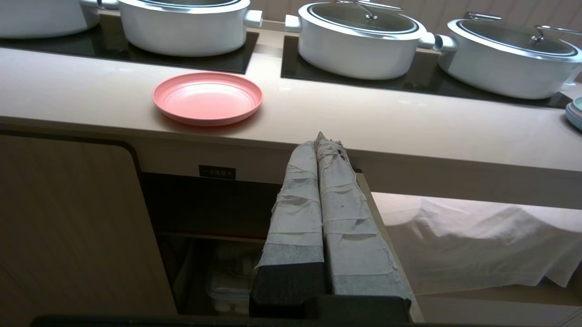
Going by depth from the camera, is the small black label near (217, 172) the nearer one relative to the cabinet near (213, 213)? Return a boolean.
true
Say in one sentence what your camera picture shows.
A gripper with tape-wrapped fingers points toward a pale counter that holds a pink plate and a row of white pots.
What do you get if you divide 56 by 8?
You get seven.
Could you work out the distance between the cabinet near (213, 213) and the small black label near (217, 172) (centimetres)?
~35.6 cm
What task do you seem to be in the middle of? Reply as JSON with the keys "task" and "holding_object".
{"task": "possibly reaching toward a counter with a pink plate and white pots", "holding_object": false}
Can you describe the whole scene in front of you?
White pots with side handles stand on black panels along a pale counter, with a pink plate near the front edge. Below the counter are a wooden panel, a dark open space and, on the right, a lit area with white cloth-like material. Two gripper fingers wrapped in pale, worn tape reach up from the bottom of the view.
